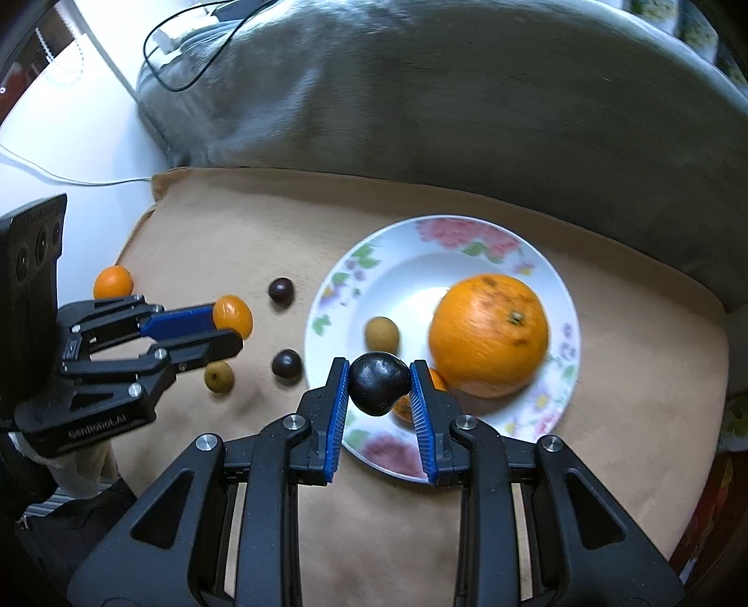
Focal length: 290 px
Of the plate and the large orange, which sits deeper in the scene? the plate
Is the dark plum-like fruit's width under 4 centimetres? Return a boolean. true
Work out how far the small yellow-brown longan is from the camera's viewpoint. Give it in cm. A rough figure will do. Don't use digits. nineteen centimetres
